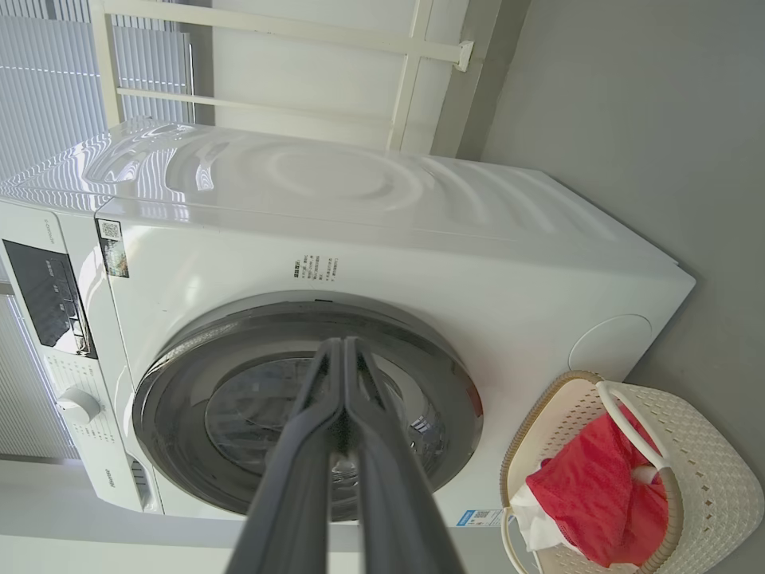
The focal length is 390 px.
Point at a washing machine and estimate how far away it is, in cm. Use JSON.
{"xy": [213, 245], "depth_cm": 41.0}
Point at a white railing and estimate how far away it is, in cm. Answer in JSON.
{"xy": [411, 45], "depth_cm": 108.0}
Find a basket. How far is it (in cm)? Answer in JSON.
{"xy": [712, 487], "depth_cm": 34.4}
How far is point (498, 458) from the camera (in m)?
0.626
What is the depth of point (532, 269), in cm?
43.4
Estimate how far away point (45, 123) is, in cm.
124.9
